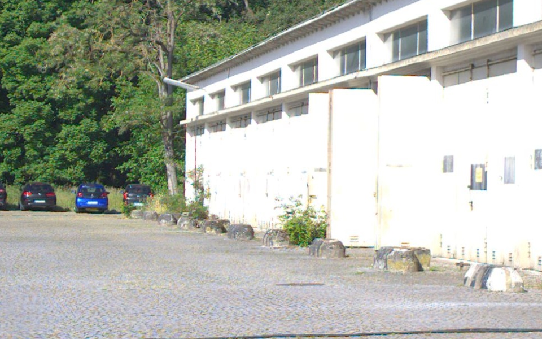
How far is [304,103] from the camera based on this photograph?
55.8 m

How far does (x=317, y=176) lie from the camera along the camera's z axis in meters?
54.0

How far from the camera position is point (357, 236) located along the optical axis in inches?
1713

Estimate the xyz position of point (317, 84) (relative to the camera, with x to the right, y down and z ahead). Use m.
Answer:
(1.33, -2.41, 55.43)

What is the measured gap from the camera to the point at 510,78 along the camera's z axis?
3447 centimetres

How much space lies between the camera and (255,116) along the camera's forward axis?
6652cm

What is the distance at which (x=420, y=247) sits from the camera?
38336mm

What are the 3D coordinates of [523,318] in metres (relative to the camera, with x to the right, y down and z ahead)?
(2.77, 1.63, 21.31)

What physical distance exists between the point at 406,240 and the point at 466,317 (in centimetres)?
1673

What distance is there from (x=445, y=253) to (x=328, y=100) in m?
14.7

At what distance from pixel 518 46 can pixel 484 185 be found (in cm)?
366

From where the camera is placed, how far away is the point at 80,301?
24.8m

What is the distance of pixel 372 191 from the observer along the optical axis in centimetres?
4352

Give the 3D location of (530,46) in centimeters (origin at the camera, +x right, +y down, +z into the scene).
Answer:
(436, -205, 3276)

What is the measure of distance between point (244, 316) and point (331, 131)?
24.9m

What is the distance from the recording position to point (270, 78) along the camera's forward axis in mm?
62177

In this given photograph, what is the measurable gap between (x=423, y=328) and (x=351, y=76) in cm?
3007
